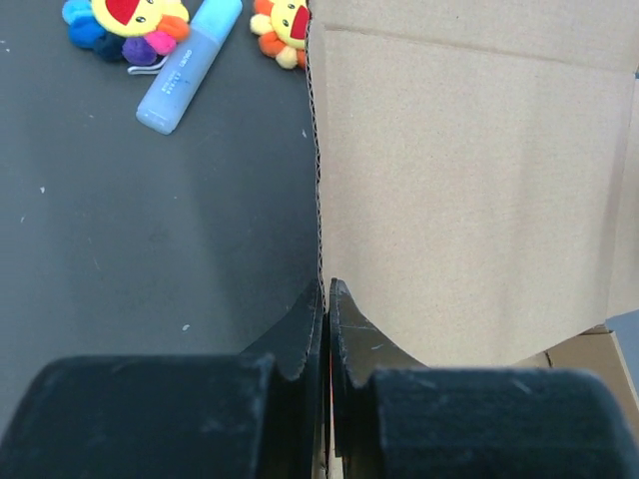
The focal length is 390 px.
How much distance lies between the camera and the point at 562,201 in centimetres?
24.6

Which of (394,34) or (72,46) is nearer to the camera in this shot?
(394,34)

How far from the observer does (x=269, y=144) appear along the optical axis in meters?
0.28

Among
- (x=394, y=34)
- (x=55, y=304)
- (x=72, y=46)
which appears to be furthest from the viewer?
(x=72, y=46)

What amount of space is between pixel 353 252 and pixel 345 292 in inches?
1.60

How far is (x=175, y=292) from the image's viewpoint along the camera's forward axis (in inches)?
8.84

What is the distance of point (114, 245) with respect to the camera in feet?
0.71

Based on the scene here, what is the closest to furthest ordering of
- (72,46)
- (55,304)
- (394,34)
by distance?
(394,34), (55,304), (72,46)

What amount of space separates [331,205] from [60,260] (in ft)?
0.49

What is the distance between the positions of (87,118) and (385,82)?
17.5cm

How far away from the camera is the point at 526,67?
209 mm

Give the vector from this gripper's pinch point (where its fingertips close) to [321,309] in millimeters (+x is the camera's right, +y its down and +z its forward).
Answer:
(-2, 1, -37)

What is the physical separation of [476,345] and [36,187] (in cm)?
25.9

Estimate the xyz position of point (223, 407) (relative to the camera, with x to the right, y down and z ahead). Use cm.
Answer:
(-0.8, 1.4, 3.2)

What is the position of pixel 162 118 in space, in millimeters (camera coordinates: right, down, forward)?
(-98, -74, 235)

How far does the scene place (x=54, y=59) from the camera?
0.738 ft

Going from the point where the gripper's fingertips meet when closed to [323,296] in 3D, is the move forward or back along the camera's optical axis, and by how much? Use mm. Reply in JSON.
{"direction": "back", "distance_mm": 23}

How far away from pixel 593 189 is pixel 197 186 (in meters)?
0.26

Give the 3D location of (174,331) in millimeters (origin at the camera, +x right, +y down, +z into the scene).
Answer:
(-85, 52, 219)

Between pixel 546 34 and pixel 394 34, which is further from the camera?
pixel 546 34

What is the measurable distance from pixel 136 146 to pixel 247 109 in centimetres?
8.0

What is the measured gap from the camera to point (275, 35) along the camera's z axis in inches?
11.17

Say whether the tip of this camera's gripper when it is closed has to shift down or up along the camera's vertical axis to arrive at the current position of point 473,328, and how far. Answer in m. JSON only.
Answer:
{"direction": "down", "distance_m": 0.031}

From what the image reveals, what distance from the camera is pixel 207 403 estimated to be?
0.03 metres

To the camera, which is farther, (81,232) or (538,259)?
(538,259)

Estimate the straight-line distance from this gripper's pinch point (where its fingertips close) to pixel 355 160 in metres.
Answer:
0.06

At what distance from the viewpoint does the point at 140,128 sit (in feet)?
0.78
